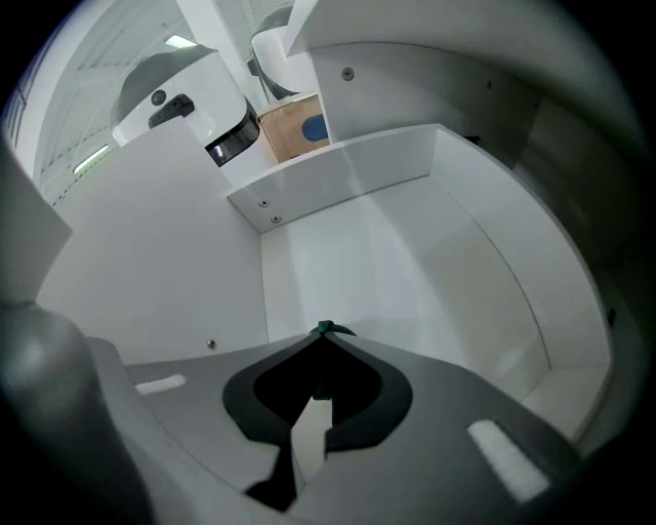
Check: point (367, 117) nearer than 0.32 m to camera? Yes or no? Yes
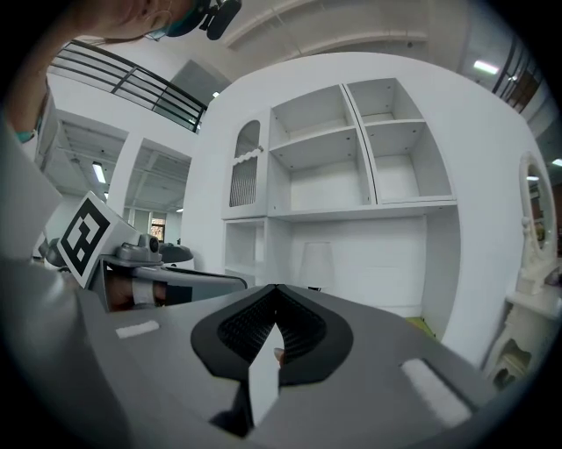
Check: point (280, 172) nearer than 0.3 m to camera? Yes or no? No
